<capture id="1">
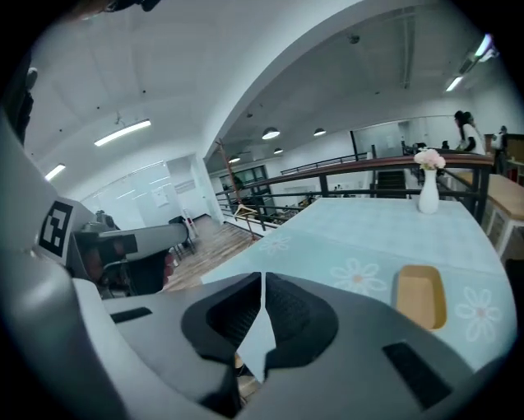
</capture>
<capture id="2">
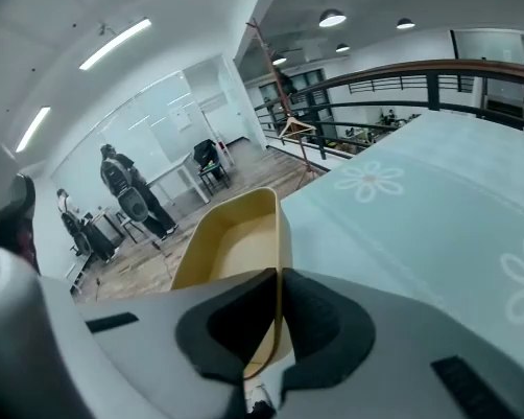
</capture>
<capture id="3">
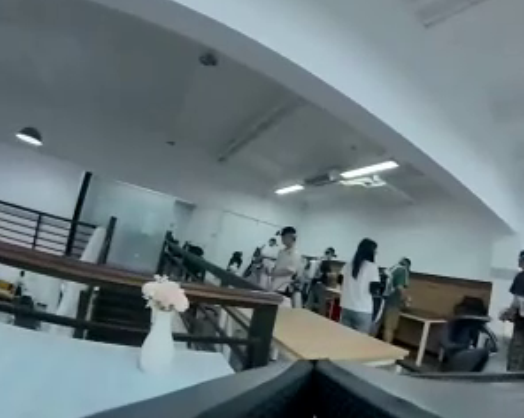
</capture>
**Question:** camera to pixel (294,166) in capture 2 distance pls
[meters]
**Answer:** The depth is 2.24m.

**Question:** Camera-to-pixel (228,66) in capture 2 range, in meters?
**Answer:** The camera is 2.50m from pixel (228,66) in capture 2.

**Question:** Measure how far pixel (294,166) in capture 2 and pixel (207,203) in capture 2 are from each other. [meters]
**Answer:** I'd say 1.47m.

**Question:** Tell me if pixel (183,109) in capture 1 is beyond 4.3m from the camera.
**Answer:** No

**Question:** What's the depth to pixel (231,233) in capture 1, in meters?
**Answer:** 2.89m or so.

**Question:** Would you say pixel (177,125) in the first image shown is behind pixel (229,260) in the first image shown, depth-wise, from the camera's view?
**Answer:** Yes

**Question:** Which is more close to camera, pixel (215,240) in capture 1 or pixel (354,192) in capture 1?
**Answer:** That would be pixel (354,192) in capture 1.

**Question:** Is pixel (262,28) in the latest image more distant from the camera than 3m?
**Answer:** No

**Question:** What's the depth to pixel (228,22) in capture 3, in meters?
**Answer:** Approximately 1.17m.

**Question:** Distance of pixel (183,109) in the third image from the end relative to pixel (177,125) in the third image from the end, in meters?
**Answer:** 0.53m

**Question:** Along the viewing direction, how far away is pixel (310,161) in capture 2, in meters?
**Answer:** That's 2.00m.

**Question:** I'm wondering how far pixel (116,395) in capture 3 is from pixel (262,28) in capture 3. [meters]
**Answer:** approx 1.56m

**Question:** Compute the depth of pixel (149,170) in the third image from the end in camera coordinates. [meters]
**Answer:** 2.63m.

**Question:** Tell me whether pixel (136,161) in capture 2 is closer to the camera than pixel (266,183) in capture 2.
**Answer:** No

